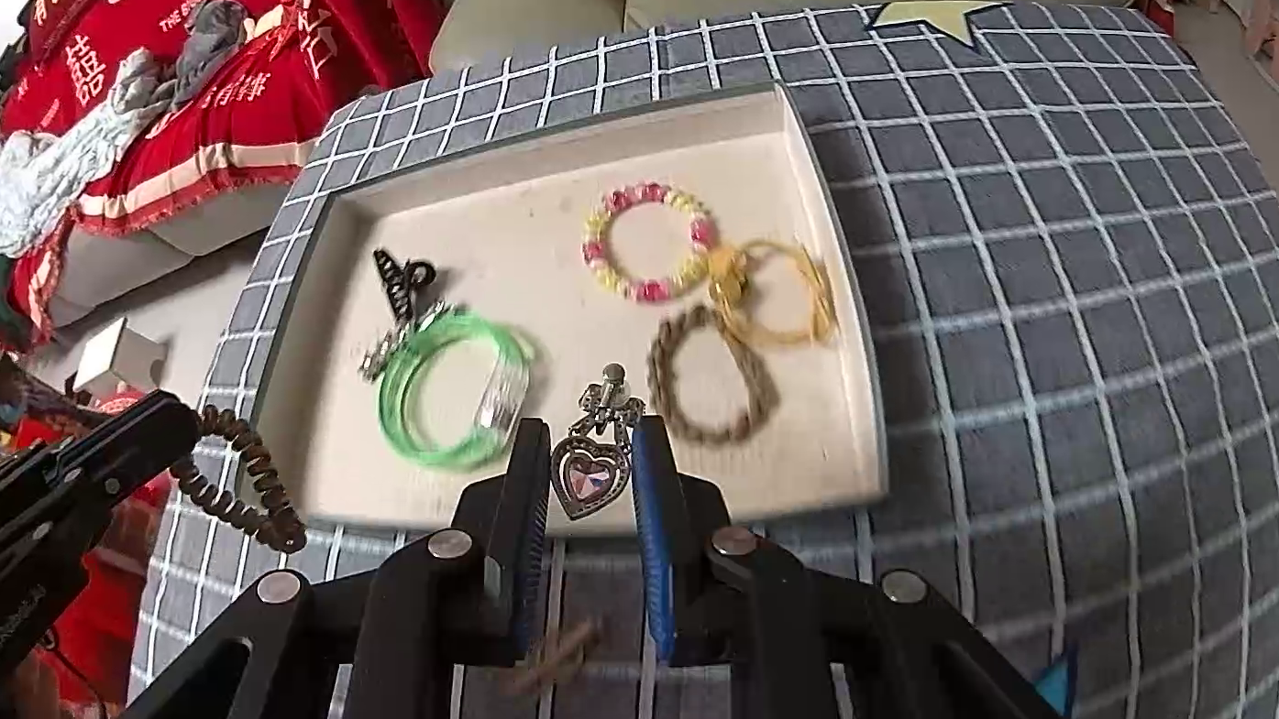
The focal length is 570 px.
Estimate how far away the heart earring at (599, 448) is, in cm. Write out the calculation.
True size ≈ 3.2 cm
Endpoints: (566, 514), (626, 397)
Apparent size = √((626 − 566)² + (514 − 397)²) = 131 px
Depth = focal length × true size ÷ apparent size = 570 × 3.2 ÷ 131 = 13.9 cm
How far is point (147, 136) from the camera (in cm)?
111.5
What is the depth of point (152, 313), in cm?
151.7
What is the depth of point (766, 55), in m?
0.339
